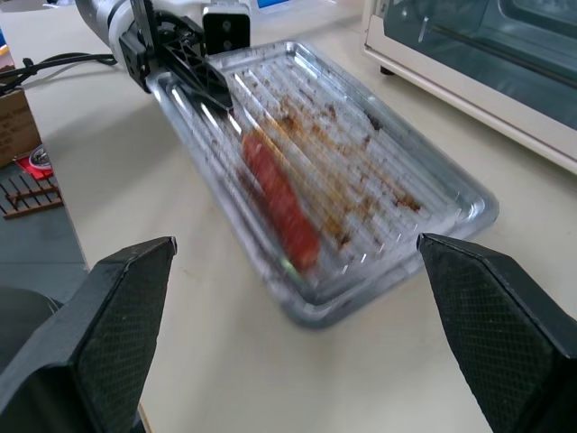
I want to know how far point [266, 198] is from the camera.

21.6 centimetres

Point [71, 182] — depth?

26.8 centimetres

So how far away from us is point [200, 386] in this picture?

17.0 centimetres

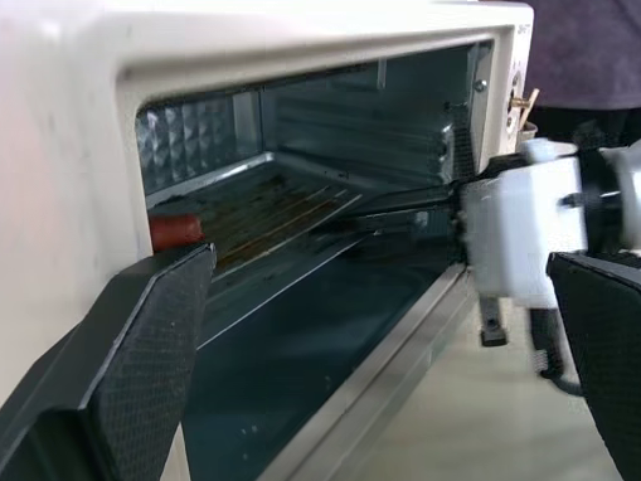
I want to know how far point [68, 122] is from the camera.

8.8 centimetres

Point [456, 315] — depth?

26.7 centimetres

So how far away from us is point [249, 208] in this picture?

39.2 centimetres

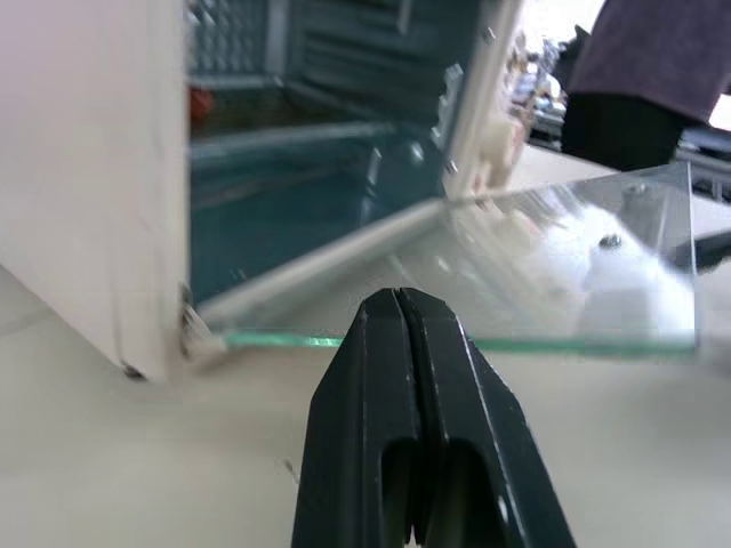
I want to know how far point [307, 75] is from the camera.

43.4 centimetres

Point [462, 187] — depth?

36.0 centimetres

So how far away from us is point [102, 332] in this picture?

18.0 centimetres

